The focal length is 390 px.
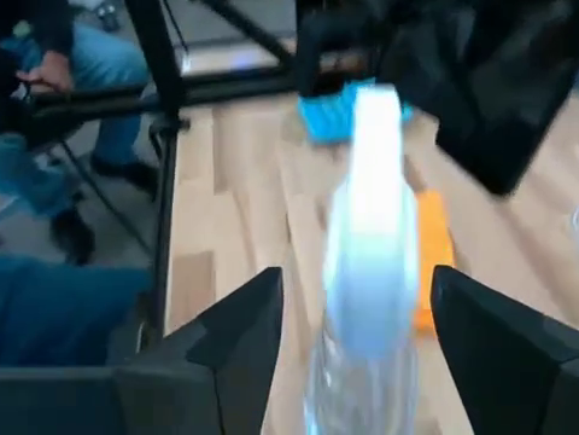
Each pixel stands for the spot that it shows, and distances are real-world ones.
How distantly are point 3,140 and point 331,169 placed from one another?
0.922 metres

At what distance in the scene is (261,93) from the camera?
0.639 meters

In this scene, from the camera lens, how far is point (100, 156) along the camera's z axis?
1.470 meters

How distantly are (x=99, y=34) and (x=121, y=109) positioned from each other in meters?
0.729

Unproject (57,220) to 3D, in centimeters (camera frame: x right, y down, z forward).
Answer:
(-79.1, 1.1, 141.3)

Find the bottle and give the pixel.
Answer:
(362, 218)

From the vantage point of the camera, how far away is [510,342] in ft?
0.216

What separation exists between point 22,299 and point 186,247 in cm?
27.5

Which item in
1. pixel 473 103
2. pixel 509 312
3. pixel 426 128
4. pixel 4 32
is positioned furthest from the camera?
pixel 4 32

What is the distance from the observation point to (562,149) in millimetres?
500

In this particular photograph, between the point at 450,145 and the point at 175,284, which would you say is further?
the point at 175,284

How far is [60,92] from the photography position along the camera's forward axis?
65.1 cm

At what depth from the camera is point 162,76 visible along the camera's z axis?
60.0cm

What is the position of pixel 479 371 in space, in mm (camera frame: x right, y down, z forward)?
(39, 32, 77)

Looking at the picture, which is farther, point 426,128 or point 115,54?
point 115,54

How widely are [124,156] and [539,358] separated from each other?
5.040ft

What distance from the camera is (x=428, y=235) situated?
1.330 ft

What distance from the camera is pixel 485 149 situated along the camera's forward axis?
9.59 inches
